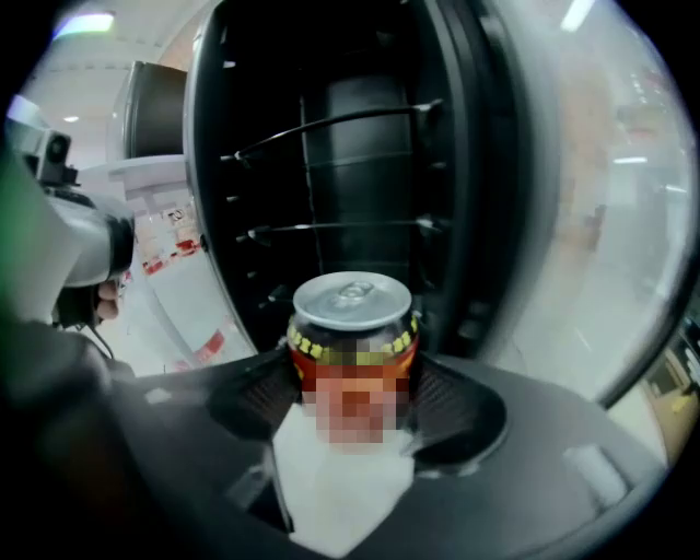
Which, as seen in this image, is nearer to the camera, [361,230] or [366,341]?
[366,341]

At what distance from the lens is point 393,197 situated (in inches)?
15.31

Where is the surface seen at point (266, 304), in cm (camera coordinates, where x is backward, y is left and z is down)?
(-32.9, 18.3, 6.4)

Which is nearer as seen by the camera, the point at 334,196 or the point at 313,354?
the point at 313,354

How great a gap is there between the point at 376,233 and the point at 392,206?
0.269 feet

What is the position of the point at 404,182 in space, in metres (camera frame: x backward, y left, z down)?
(-0.365, -0.129, -0.228)

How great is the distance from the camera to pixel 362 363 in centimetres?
6.3

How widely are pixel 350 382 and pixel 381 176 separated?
436mm

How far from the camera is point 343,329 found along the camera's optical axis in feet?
0.21

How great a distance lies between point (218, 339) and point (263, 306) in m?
0.34

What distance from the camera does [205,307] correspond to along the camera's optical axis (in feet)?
1.39

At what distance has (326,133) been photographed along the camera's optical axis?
0.36m

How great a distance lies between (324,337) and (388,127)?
18.60 inches

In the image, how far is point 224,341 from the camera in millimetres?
489

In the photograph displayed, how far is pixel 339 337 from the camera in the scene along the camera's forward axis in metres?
0.07

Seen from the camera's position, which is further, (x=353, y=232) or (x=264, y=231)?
(x=353, y=232)

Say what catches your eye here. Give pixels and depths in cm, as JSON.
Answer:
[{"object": "can", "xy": [352, 329], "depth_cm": 6.5}, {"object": "open fridge", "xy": [361, 165], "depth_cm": 37.8}]

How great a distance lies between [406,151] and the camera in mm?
333
